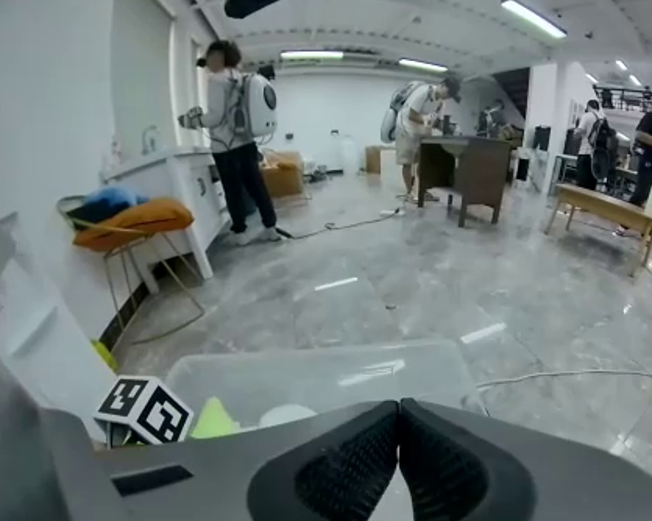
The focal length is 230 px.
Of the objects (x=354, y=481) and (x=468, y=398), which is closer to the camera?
(x=354, y=481)

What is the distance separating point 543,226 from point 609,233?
102.3 centimetres

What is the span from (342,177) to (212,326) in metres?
4.868

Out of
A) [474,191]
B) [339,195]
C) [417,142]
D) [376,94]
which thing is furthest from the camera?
[376,94]

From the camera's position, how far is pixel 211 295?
4.645 ft

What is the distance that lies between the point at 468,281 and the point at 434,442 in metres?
1.280

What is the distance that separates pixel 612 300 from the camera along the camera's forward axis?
685 millimetres

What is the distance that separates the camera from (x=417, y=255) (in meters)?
1.474

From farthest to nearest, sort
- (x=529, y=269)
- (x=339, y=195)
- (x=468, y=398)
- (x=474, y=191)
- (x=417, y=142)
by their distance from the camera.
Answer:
(x=339, y=195), (x=417, y=142), (x=474, y=191), (x=529, y=269), (x=468, y=398)

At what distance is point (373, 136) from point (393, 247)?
506.4 cm

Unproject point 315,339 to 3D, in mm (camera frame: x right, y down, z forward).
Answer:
(-50, 316, 946)

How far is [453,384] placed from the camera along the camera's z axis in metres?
0.354

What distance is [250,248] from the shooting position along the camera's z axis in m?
1.990

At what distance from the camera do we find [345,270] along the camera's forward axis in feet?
4.672

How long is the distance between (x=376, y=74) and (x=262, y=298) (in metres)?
6.138

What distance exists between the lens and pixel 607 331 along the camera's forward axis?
1.802 ft

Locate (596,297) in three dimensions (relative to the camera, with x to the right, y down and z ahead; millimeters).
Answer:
(1481, 173, 750)

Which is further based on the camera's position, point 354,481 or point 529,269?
point 529,269

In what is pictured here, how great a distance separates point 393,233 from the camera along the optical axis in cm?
189.2

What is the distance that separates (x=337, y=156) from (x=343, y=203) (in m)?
3.399

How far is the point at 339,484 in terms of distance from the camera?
63 millimetres

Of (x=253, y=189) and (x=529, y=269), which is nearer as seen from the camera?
(x=529, y=269)

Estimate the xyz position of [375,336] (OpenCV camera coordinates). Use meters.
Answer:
(0.186, 0.301, 0.894)
